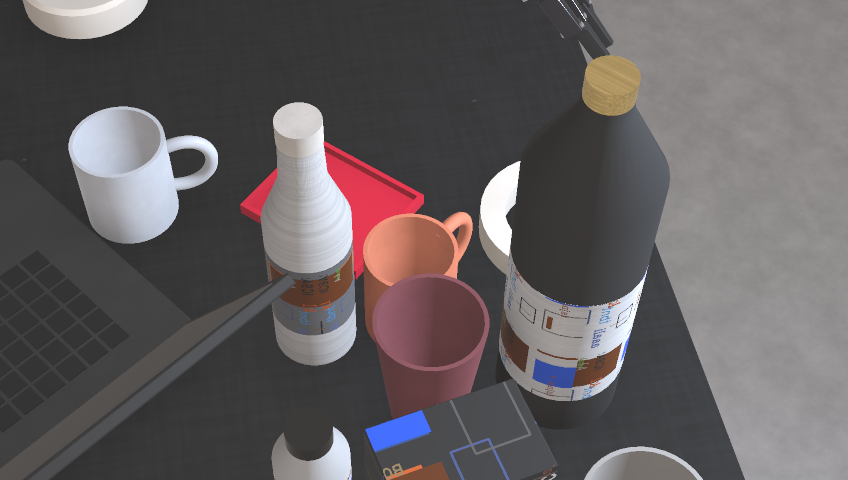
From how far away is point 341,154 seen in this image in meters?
1.059

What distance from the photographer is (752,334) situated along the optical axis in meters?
2.098

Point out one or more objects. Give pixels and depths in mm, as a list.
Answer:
- bottle (309, 243): 835 mm

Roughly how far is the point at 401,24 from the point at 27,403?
1.566ft

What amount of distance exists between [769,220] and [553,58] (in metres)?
1.204

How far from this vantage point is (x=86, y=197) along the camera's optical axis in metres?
0.984

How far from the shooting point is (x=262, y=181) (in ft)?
3.456

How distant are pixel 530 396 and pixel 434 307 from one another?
9.2 centimetres

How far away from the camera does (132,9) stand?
1.150 meters

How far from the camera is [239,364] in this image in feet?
3.110

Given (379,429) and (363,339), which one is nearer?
(379,429)

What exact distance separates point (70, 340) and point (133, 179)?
0.126 m

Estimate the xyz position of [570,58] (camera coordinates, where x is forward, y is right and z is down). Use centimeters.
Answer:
(114.5, 12.9, -16.0)

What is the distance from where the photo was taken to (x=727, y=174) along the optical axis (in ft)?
7.554

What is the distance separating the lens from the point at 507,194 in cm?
101.9

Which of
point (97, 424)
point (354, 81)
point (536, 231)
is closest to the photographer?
point (97, 424)

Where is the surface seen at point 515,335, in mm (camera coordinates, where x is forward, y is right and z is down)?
(860, 61, 63)
